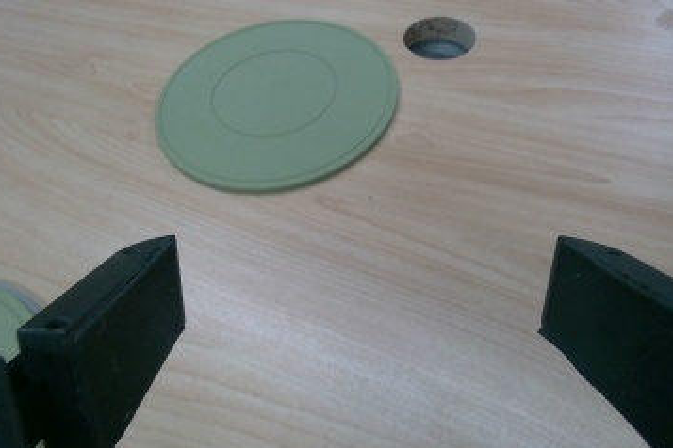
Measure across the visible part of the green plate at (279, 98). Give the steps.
Real size ≈ 15.9 cm
Edge pixels: (159, 106), (394, 106)
Size in pixels = 394 - 159 = 235 px
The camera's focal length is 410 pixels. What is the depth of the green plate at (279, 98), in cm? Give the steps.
Distance from the camera = focal length * real size / size in pixels = 410 * 15.9 / 235 = 27.7 cm
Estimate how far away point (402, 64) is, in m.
0.277
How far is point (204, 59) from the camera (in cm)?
30.2
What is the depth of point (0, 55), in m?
0.334
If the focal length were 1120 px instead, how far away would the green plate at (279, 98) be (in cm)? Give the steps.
Distance from the camera = focal length * real size / size in pixels = 1120 * 15.9 / 235 = 75.8 cm
